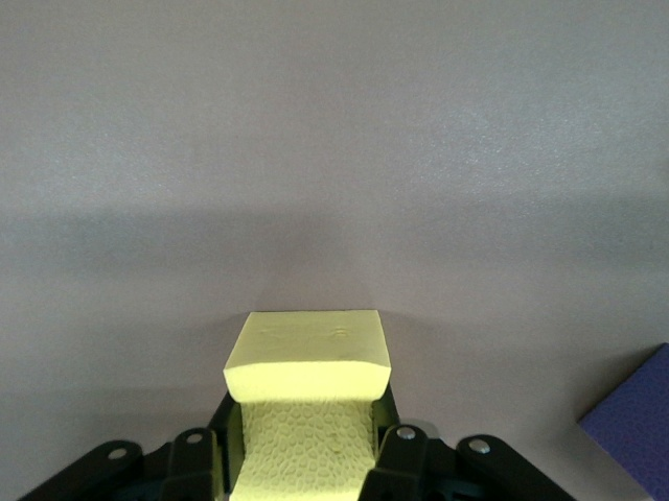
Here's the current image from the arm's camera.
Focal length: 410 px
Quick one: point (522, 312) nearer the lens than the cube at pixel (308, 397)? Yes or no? no
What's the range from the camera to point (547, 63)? Approximately 18.0 cm.
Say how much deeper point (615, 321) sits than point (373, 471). 10.3 cm farther.
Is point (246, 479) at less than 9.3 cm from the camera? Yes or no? no
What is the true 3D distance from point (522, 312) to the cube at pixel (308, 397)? Roughly 11.8 cm in a straight line.
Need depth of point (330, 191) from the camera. Roughly 18.9 cm.
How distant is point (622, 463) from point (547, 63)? Just about 17.8 cm.
